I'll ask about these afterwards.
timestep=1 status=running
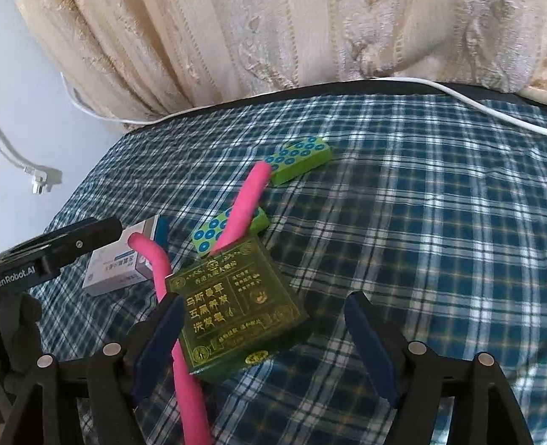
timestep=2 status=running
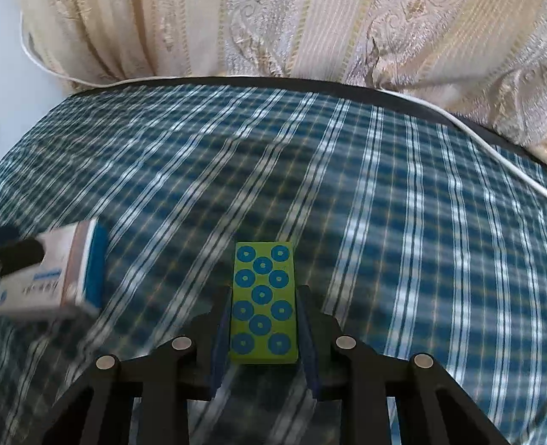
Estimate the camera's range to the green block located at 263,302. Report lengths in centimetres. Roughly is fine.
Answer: 11 centimeters
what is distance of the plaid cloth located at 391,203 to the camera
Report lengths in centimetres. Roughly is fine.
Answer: 17 centimeters
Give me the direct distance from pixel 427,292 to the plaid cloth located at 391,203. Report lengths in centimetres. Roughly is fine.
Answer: 7 centimeters
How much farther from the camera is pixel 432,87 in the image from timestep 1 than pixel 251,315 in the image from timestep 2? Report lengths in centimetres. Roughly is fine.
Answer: 14 centimeters
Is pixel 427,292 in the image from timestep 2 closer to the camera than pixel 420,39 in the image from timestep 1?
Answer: Yes
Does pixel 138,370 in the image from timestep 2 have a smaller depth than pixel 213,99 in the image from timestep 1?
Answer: Yes
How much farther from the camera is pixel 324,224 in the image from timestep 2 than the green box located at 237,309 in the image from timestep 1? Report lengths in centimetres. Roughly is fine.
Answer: 3 centimeters
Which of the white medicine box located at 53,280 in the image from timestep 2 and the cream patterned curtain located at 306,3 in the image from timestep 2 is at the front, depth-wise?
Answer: The white medicine box
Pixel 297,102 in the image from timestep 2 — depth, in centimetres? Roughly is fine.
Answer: 26 centimeters
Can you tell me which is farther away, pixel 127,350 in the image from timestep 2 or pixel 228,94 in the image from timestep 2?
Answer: Pixel 228,94 in the image from timestep 2
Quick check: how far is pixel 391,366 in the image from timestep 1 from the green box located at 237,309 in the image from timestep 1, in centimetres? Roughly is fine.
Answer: 8 centimeters
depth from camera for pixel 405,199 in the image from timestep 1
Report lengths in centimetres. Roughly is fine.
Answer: 17 centimeters
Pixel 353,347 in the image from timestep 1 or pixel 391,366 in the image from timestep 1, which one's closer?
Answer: Pixel 391,366 in the image from timestep 1
